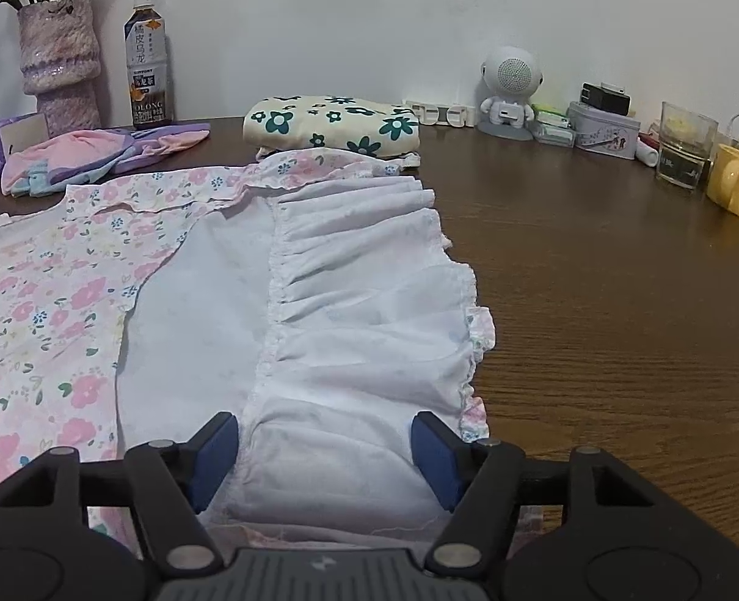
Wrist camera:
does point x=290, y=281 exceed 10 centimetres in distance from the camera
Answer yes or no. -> Yes.
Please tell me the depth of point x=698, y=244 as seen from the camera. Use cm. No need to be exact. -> About 35 centimetres.
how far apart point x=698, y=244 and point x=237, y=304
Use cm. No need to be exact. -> About 41 centimetres.
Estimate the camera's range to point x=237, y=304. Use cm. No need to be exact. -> About 20 centimetres.
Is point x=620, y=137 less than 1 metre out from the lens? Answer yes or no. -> Yes.
